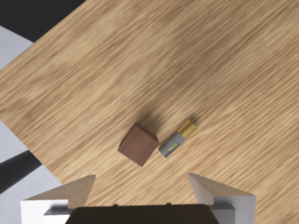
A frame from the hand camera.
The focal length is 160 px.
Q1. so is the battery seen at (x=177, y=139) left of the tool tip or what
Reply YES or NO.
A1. NO.

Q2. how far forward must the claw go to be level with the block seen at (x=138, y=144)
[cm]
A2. 5.6

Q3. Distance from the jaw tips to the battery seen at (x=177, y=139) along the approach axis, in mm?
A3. 80

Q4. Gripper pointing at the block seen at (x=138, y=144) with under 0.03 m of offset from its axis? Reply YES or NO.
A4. YES.

